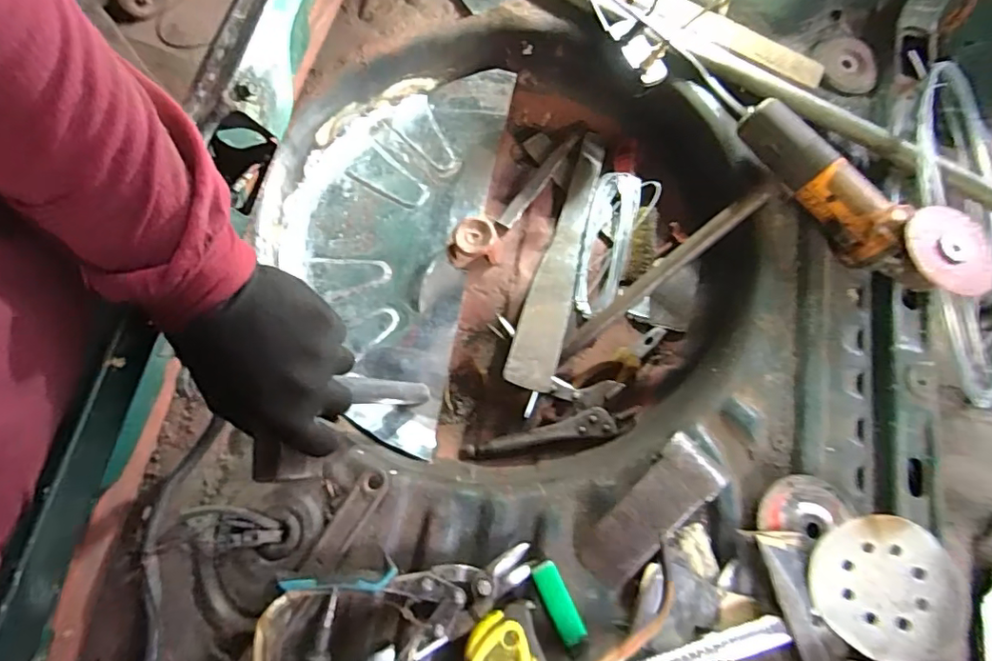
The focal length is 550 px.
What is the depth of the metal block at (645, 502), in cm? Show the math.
Opposite edges: (716, 451), (597, 585)
Real size parallel to the image plane: about 17.0 cm
Size in the image = sqrt((716 - 597)^2 + (585 - 451)^2) = 179 px
Depth = focal length * real size / size in the image = 550 * 17.0 / 179 = 52.2 cm
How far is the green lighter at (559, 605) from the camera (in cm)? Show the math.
Opposite edges: (537, 563), (579, 647)
Real size parallel to the image plane: about 8.7 cm
Size in the image = sqrt((579 - 537)^2 + (647 - 563)^2) = 94 px
Depth = focal length * real size / size in the image = 550 * 8.7 / 94 = 50.9 cm
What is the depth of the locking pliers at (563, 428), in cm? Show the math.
Opposite edges: (464, 450), (623, 390)
Real size parallel to the image plane: about 21.0 cm
Size in the image = sqrt((623 - 464)^2 + (450 - 390)^2) = 170 px
Depth = focal length * real size / size in the image = 550 * 21.0 / 170 = 67.9 cm
